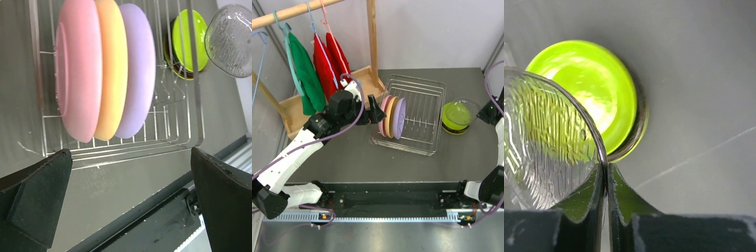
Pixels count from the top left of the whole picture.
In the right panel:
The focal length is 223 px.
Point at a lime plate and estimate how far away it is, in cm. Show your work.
Location: (594, 85)
Edge pixels: (553, 44), (632, 126)
Apparent size = sqrt((632 - 553)**2 + (126 - 44)**2) = 114 px
True size ~ 13.6 cm
Distance from the camera = focal length * true size / apparent size = 223 * 13.6 / 114 = 26.6 cm
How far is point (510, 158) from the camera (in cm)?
21.3
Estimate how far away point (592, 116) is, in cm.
28.6
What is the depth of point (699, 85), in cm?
27.3
